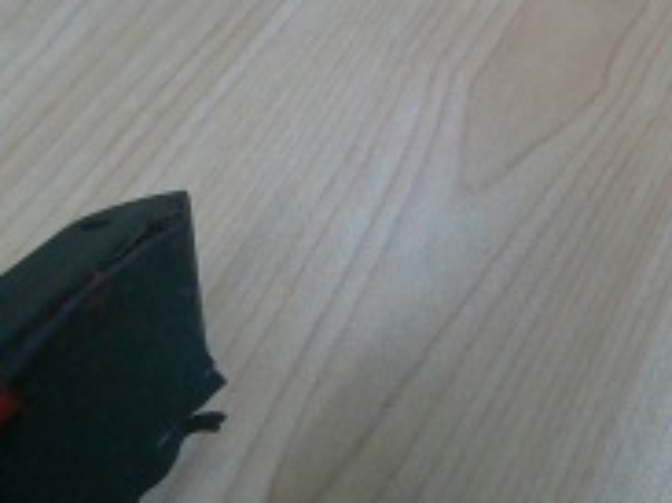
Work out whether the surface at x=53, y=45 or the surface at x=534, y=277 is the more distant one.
the surface at x=53, y=45

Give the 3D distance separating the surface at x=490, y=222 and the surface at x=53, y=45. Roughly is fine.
10 centimetres

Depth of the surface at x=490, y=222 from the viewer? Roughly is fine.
13 centimetres

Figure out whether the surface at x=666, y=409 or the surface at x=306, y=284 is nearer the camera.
the surface at x=666, y=409

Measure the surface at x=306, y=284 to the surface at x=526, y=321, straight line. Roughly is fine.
4 centimetres

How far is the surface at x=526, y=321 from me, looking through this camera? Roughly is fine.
12 centimetres

